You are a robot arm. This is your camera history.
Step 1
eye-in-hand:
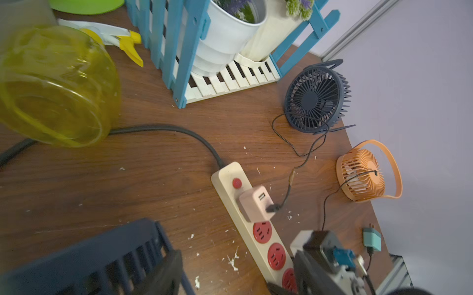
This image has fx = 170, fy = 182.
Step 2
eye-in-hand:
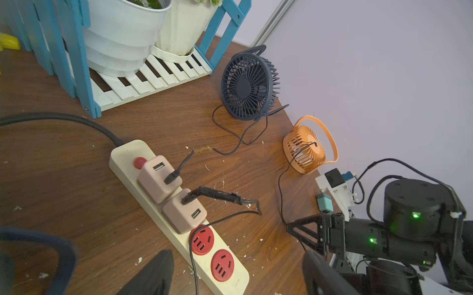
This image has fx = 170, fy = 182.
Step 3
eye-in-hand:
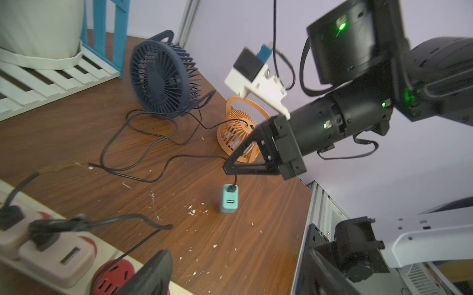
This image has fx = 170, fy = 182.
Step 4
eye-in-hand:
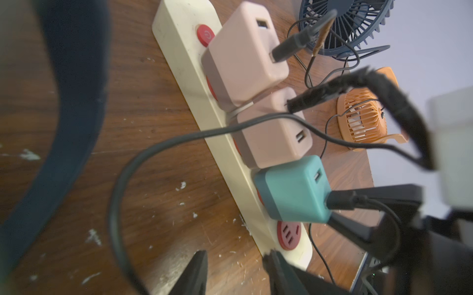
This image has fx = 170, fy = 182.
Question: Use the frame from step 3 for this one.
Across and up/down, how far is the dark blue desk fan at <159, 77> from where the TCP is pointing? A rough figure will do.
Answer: 6 inches left and 3 inches up.

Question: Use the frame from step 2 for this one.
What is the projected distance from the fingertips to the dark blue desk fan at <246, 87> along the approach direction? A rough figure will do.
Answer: Approx. 13 inches.

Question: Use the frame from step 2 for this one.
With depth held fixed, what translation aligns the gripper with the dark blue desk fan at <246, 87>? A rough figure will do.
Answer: 1 inch right and 2 inches up.

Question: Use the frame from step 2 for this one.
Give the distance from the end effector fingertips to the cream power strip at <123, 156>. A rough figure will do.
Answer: 8 inches in a straight line.

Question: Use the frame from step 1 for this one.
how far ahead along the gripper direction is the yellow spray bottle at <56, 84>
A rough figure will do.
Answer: Approx. 4 inches.

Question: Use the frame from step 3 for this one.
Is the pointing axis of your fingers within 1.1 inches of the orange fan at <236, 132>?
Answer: nope

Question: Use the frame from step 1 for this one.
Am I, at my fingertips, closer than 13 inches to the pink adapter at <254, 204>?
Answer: yep

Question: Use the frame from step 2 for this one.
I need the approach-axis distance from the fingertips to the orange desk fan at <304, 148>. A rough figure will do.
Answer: I'd say 14 inches.

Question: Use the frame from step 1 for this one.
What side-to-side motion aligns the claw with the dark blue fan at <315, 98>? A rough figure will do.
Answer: Roughly 7 inches right for the dark blue fan at <315, 98>.

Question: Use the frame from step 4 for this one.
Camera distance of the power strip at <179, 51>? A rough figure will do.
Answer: Depth: 5 inches.

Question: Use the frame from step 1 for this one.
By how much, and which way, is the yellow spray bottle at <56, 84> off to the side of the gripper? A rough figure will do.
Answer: It's 6 inches left.

